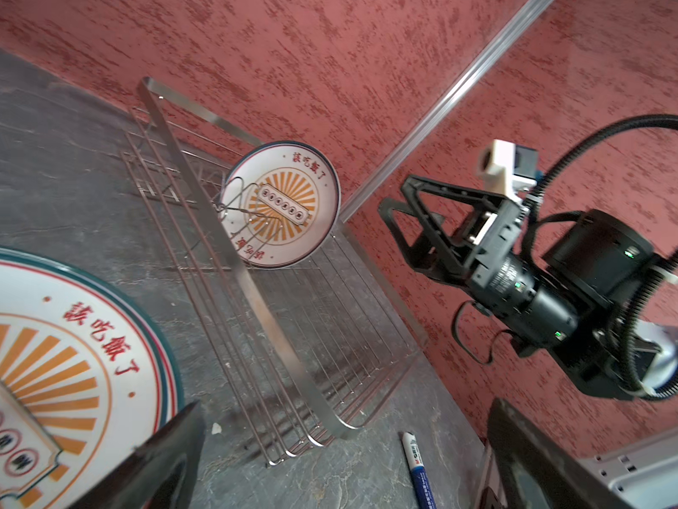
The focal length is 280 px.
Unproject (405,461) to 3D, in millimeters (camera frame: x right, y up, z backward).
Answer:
(95, -273, -404)

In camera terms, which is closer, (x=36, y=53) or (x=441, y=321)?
(x=36, y=53)

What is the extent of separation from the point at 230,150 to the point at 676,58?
100.1cm

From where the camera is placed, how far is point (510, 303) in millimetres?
252

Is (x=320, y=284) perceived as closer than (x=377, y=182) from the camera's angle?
Yes

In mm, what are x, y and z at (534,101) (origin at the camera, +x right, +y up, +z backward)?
(527, 384, -751)

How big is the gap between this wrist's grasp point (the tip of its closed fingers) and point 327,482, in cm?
25.9

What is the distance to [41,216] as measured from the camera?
25.8 centimetres

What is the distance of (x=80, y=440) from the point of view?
0.168 meters

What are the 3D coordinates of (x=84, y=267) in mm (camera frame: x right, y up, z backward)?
(-224, -10, -257)

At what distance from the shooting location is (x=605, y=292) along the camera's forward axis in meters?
0.241

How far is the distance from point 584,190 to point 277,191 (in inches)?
28.62

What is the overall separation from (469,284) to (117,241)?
342mm

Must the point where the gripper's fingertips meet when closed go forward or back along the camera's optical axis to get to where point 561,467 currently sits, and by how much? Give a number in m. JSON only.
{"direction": "back", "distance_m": 0.030}

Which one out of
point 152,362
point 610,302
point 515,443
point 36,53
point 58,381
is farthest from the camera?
point 36,53

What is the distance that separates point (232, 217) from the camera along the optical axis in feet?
1.343

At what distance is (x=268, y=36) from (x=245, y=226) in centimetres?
33.7

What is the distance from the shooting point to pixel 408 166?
923 millimetres

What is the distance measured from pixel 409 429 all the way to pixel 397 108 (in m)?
0.731

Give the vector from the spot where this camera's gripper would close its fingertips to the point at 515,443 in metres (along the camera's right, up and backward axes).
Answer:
(0.048, 0.001, 0.016)

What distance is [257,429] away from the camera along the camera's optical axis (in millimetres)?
274

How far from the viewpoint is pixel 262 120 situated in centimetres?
61.8

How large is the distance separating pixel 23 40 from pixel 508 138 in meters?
0.962

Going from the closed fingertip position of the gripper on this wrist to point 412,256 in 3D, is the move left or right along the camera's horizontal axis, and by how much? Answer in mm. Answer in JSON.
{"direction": "right", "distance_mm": 82}

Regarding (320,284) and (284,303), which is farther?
(320,284)

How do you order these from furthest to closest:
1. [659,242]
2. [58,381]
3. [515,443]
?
[659,242] > [58,381] > [515,443]

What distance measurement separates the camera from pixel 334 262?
27.33 inches
